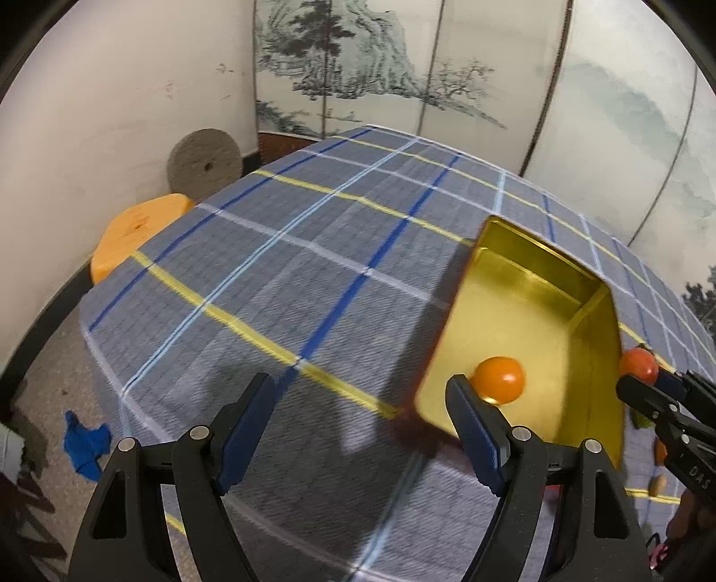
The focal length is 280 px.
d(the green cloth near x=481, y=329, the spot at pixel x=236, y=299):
Green cloth not found
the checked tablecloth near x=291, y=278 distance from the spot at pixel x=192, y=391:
5.1 in
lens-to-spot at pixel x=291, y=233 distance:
11.0 in
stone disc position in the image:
x=203, y=164
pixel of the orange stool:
x=138, y=233
